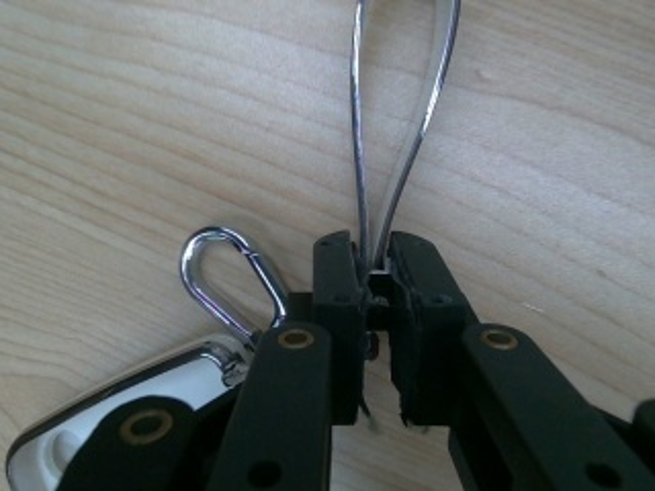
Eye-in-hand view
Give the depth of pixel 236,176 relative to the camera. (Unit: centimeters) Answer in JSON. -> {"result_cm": 11.4}
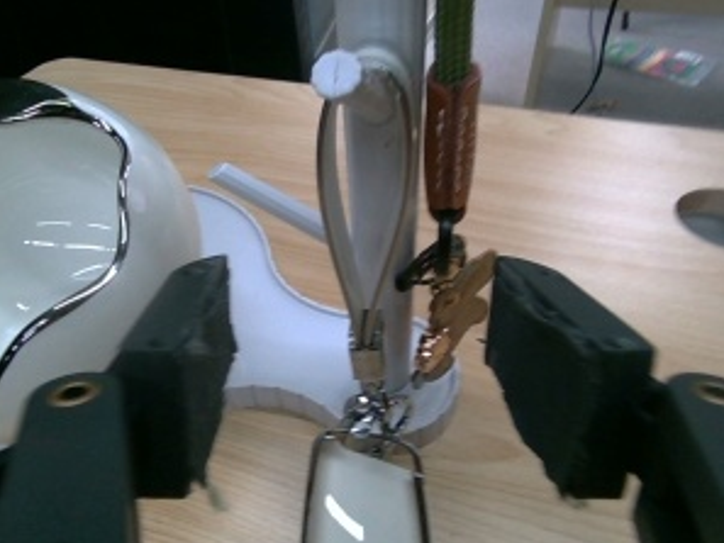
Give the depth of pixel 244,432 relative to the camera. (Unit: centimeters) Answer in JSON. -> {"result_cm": 21.1}
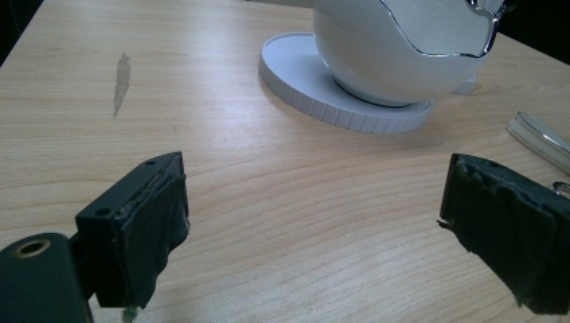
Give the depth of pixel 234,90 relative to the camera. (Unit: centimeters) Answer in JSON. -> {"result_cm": 23.7}
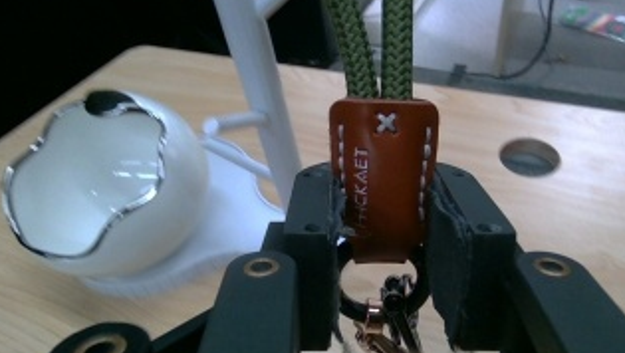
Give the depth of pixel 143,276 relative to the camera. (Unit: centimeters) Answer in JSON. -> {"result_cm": 32.1}
